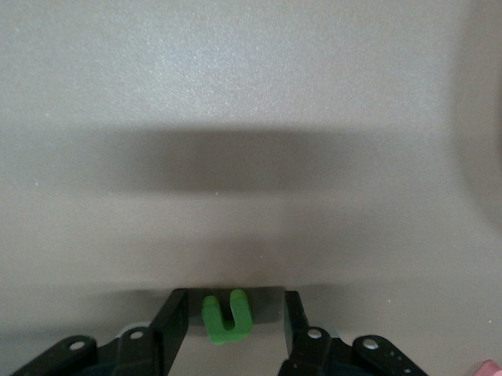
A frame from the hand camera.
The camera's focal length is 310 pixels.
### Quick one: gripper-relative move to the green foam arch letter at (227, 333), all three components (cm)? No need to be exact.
0 to the left, 0 down, 2 back

